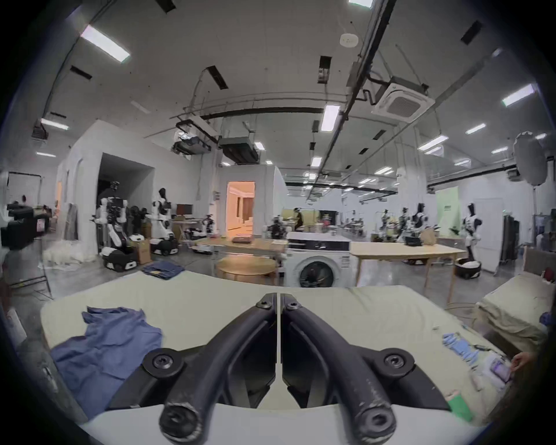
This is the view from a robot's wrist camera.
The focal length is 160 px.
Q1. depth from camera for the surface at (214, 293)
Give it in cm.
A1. 82.3

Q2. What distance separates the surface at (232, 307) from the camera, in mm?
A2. 713

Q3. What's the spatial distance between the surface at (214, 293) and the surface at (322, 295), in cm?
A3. 61.7

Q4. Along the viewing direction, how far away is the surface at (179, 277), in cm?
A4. 95.5

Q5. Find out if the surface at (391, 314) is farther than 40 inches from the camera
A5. no

